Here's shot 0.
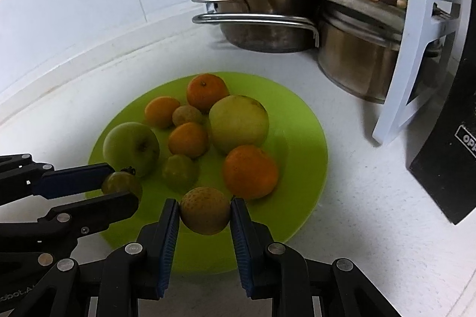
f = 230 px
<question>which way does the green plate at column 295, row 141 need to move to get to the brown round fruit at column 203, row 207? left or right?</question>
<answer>Left.</answer>
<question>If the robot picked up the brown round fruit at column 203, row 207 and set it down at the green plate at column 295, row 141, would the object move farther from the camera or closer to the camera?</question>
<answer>Farther.</answer>
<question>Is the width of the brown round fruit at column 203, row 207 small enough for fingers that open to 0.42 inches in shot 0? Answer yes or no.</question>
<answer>No.</answer>
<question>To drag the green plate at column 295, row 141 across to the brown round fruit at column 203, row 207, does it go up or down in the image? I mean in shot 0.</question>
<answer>Down.</answer>
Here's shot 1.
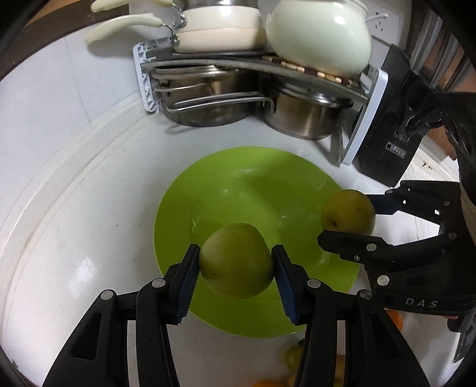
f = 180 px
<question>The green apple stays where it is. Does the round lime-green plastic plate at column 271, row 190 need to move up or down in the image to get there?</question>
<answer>Down.</answer>
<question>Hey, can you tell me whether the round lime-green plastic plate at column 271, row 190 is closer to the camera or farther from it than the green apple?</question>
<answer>Farther.</answer>
